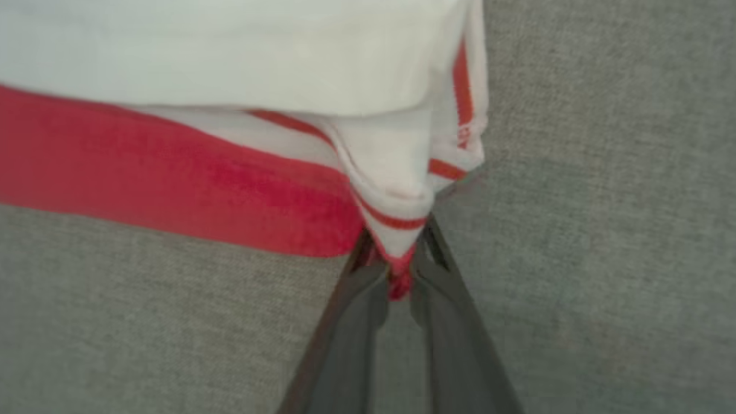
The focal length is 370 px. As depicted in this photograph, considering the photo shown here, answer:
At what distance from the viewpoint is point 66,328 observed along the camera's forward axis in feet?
0.397

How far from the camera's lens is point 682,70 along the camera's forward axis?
7.9 centimetres

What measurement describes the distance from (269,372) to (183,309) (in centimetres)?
3.1

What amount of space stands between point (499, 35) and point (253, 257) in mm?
86

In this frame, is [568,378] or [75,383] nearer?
[568,378]

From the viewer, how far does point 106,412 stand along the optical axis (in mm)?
122

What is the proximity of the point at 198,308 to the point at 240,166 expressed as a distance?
44 millimetres

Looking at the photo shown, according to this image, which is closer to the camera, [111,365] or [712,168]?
[712,168]

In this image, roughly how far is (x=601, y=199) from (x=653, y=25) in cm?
4.3

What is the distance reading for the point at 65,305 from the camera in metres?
0.120

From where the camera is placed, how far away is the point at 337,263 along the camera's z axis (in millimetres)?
98

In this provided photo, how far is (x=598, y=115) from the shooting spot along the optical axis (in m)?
0.084

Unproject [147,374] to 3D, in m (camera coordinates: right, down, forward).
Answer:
(-0.068, 0.051, 0.116)

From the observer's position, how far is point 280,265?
10.1 cm

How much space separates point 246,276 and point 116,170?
1.93 inches

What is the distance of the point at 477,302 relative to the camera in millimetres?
93

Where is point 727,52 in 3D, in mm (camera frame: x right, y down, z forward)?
(84, -36, 77)

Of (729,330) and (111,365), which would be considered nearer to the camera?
(729,330)

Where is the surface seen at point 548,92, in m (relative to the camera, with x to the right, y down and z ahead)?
(0.043, -0.027, 0.085)

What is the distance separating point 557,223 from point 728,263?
41 millimetres

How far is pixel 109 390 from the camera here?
120 mm
